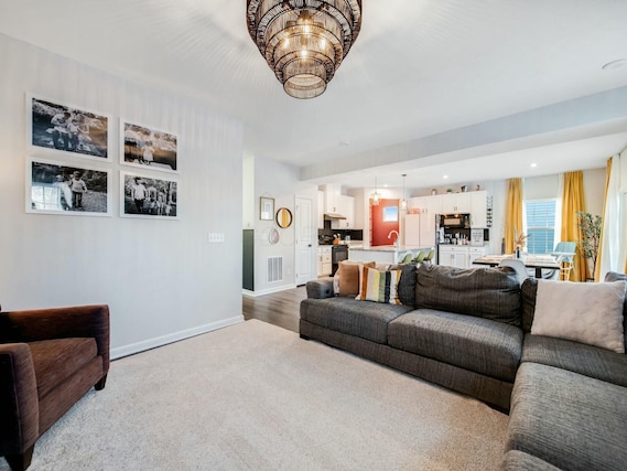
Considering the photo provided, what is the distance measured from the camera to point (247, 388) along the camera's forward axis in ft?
6.93

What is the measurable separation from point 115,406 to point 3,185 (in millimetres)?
1876

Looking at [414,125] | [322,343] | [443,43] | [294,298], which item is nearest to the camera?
[443,43]

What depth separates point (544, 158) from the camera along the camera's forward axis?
17.1ft

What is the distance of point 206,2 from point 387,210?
24.2ft

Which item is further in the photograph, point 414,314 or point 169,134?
point 169,134

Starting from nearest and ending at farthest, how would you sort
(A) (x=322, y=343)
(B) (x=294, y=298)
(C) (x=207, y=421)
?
1. (C) (x=207, y=421)
2. (A) (x=322, y=343)
3. (B) (x=294, y=298)

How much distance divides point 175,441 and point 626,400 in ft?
7.44

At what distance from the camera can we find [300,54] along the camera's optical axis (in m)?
1.66

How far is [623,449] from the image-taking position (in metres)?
0.97

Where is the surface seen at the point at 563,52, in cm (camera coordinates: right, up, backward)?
(201, 147, -223)

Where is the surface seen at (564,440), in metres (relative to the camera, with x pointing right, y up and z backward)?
(0.92, -0.75, -1.02)

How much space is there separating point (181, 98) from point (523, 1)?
10.2 feet

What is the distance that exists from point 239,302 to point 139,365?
1.39 metres

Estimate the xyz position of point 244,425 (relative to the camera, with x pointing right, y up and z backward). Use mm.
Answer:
(-438, -1193, -1720)

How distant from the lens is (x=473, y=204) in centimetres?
734

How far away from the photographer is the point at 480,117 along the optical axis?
3.47 m

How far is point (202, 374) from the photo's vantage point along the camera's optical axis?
7.61ft

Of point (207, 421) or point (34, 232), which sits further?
point (34, 232)

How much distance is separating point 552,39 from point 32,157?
414 cm

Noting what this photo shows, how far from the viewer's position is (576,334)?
1.90 metres

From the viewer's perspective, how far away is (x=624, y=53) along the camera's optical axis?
2.25 m

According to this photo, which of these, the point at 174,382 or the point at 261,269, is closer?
the point at 174,382
